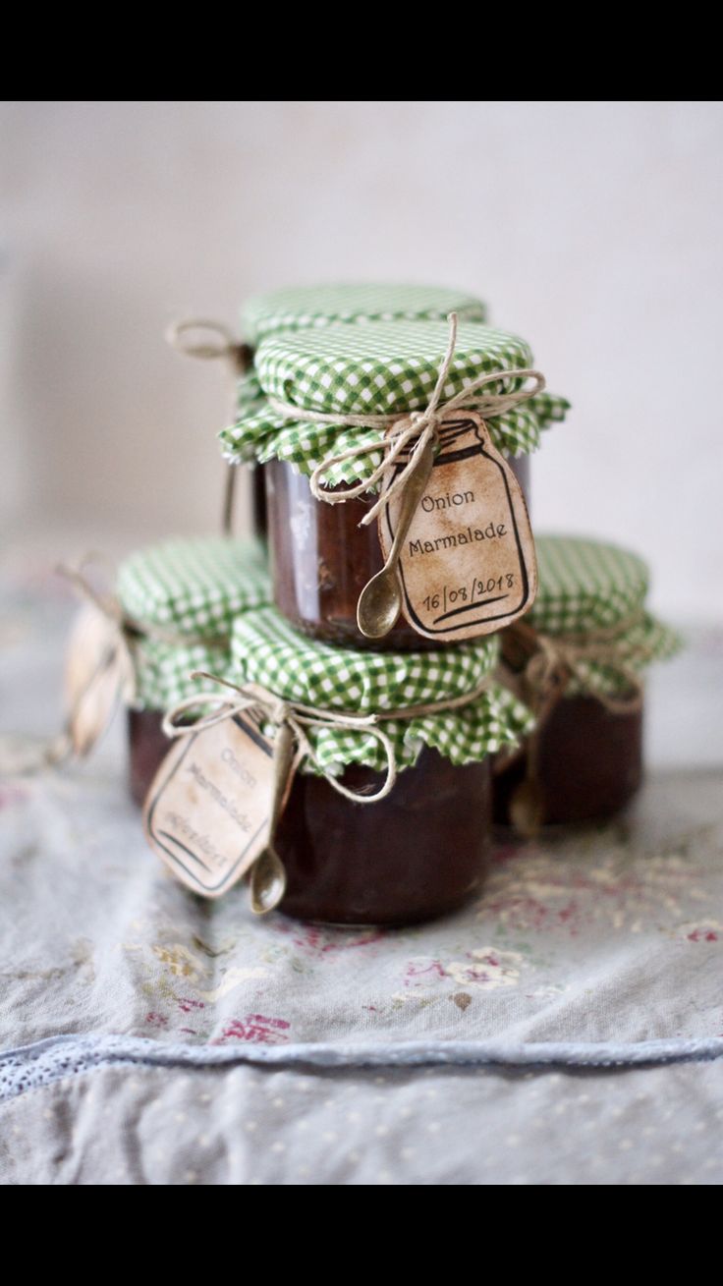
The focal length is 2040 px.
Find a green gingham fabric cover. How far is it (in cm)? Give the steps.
Location: (373, 388)
Opposite edges: (221, 429), (564, 399)
Apparent size = sqrt((564 - 221)**2 + (429 - 399)**2) = 344 px
True size ~ 9.1 cm
Depth = focal length * true size / apparent size = 2040 * 9.1 / 344 = 54.0 cm
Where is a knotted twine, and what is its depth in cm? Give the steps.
Location: (407, 428)
Opposite edges: (308, 479), (540, 371)
Apparent size = sqrt((540 - 308)**2 + (479 - 371)**2) = 256 px
True size ~ 6.7 cm
Depth = focal length * true size / apparent size = 2040 * 6.7 / 256 = 53.4 cm
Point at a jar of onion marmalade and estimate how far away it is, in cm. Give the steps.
Location: (304, 445)
Opposite edges: (275, 602), (437, 321)
Apparent size = sqrt((437 - 275)**2 + (602 - 321)**2) = 324 px
True size ~ 8.7 cm
Depth = focal length * true size / apparent size = 2040 * 8.7 / 324 = 54.8 cm
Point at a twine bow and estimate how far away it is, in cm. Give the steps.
Location: (294, 753)
Opposite edges: (167, 735), (486, 686)
Apparent size = sqrt((486 - 167)**2 + (735 - 686)**2) = 323 px
True size ~ 9.0 cm
Depth = focal length * true size / apparent size = 2040 * 9.0 / 323 = 56.8 cm
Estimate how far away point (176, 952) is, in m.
0.57
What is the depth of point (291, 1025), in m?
0.54
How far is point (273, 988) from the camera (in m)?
0.55
